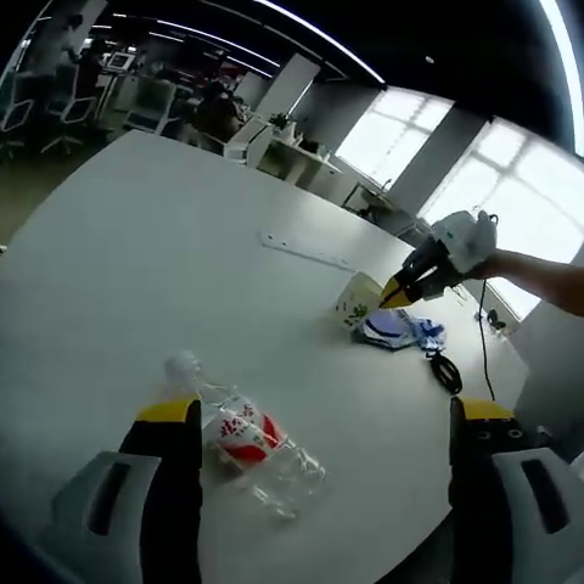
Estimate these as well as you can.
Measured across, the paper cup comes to 5.1 cm.
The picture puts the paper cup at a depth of 38.1 cm.
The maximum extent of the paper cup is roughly 8.6 cm.
